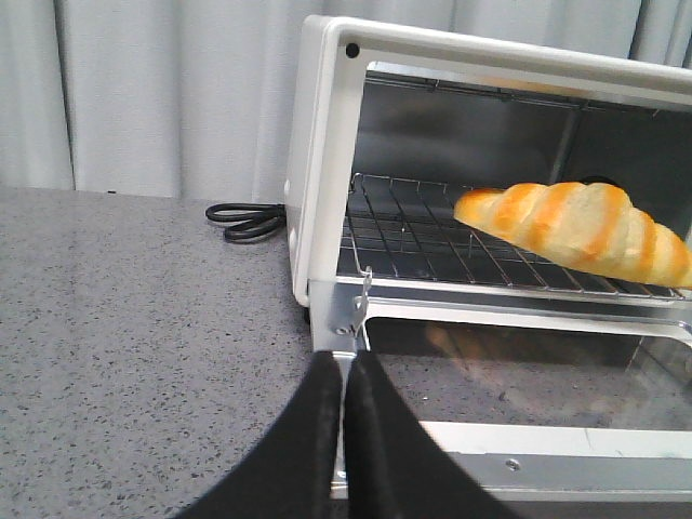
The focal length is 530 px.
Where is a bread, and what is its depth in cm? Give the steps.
Pixel: (585, 227)
Edges: (568, 267), (585, 185)
Apparent size = √((585 - 568)² + (267 - 185)²) = 84 px
Real size ≈ 5.6 cm
Depth = focal length · real size / apparent size = 530 · 5.6 / 84 = 35.3 cm
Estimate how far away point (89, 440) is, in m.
0.261
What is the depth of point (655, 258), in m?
0.323
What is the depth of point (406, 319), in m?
0.333
